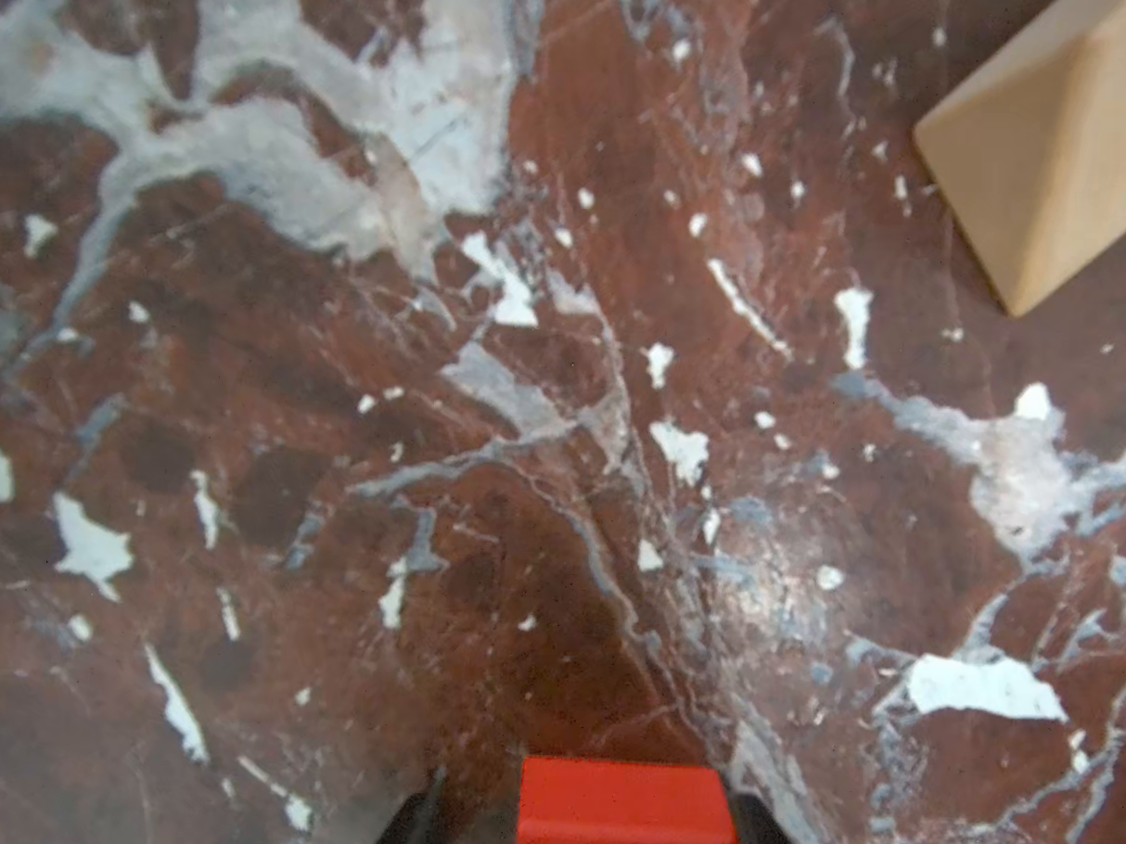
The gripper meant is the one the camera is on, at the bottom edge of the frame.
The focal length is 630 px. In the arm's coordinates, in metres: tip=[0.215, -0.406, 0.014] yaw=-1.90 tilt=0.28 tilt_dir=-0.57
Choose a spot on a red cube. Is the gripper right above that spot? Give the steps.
Red cube: at (628, 837)
Where the gripper would land: (584, 839)
Offset right in the picture ≈ 0.006 m
Offset up in the picture ≈ 0.008 m
Picture right, in the arm's axes = (cos(yaw), sin(yaw)) = (cos(-1.90), sin(-1.90)) = (-0.323, -0.946)
Picture up, in the arm's axes = (-sin(yaw), cos(yaw)) = (0.946, -0.323)
Move = offset right × picture right + offset up × picture up = 0.006 × (-0.323, -0.946) + 0.008 × (0.946, -0.323) = (0.006, -0.008) m
Goal = tip + move = (0.215, -0.406) + (0.006, -0.008) = (0.221, -0.414) m
Distance to move = √(0.006² + (-0.008)²) = 0.010 m
Lined up (within 0.02 m)? 0.010 < 0.02, so yes
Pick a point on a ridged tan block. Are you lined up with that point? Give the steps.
Ridged tan block: at (1080, 126)
Where the gripper would land: (584, 839)
Offset right in the picture ≈ 0.048 m
Offset up in the picture ≈ 0.088 m
Picture right, in the arm's axes = (cos(yaw), sin(yaw)) = (cos(-1.90), sin(-1.90)) = (-0.323, -0.946)
Picture up, in the arm's axes = (-sin(yaw), cos(yaw)) = (0.946, -0.323)
Move = offset right × picture right + offset up × picture up = 0.048 × (-0.323, -0.946) + 0.088 × (0.946, -0.323) = (0.068, -0.074) m
Goal = tip + move = (0.215, -0.406) + (0.068, -0.074) = (0.283, -0.480) m
Distance to move = √(0.068² + (-0.074)²) = 0.100 m
Lined up (within 0.02 m)? 0.100 ≥ 0.02, so no
